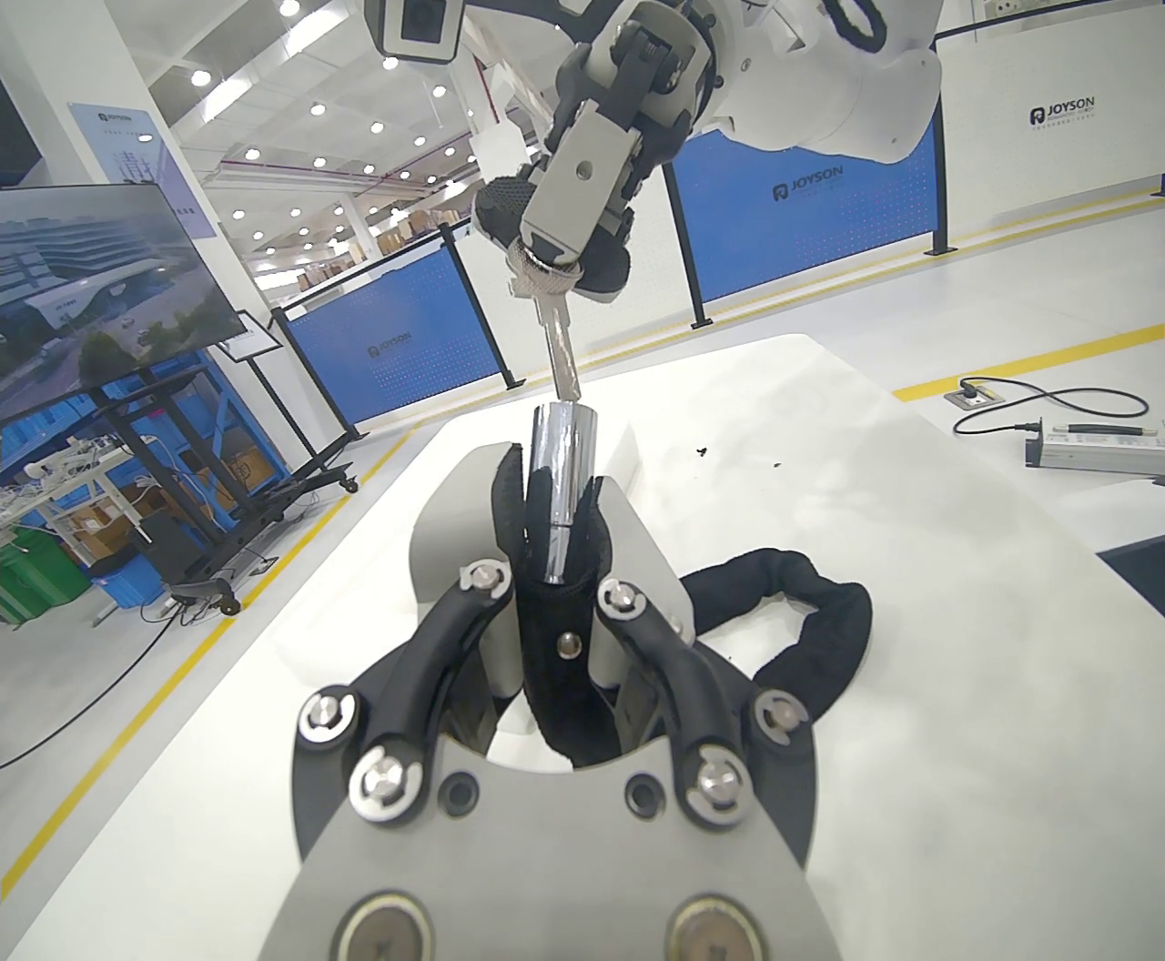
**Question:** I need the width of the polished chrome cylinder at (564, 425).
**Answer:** 1.5 centimeters

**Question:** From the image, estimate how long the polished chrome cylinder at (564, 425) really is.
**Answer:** 5.1 centimeters

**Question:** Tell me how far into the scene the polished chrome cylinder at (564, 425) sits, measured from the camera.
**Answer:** 12.3 centimeters

